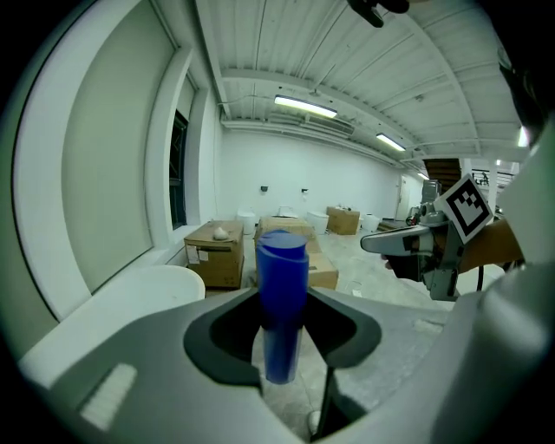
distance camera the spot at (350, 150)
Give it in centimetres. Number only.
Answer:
322.7
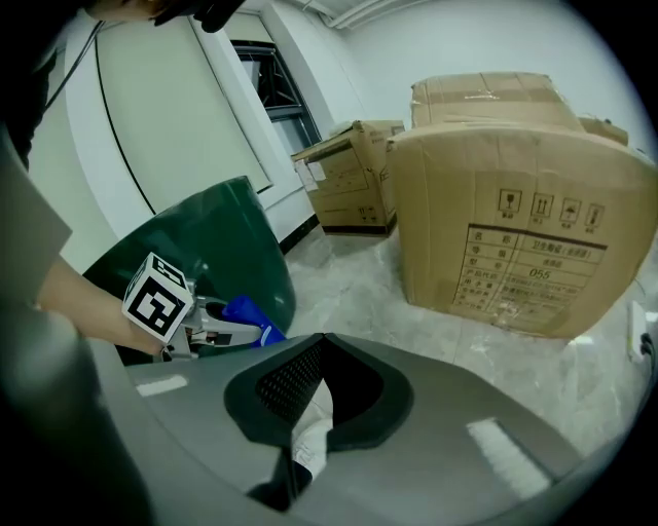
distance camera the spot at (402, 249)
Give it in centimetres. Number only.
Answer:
32.8
